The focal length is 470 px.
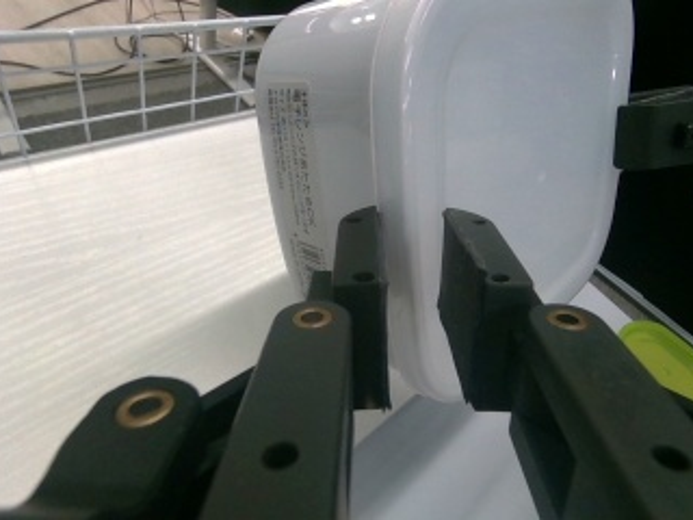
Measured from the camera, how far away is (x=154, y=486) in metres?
0.05

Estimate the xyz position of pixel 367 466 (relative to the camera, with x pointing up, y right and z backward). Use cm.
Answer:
(-15.6, 1.6, -35.3)

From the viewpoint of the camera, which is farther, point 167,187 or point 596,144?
point 167,187

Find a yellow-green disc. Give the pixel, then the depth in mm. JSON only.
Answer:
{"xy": [672, 360], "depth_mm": 478}

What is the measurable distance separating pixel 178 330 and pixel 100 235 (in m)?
0.12

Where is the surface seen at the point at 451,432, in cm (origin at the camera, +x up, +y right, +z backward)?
(-14.4, 8.8, -38.7)

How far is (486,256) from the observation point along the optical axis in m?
0.09

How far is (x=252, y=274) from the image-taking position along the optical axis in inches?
17.07

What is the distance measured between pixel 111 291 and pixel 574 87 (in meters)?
0.37

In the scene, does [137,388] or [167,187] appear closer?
[137,388]

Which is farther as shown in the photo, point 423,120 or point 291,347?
point 423,120

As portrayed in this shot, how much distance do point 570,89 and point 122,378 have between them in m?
0.33

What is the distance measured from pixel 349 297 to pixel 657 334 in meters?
0.53

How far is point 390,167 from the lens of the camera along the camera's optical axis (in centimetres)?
11.5

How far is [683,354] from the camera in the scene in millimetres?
476

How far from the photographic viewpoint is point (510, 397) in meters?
0.08

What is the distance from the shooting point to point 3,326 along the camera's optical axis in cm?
35.5

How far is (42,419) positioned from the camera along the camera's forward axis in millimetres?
315
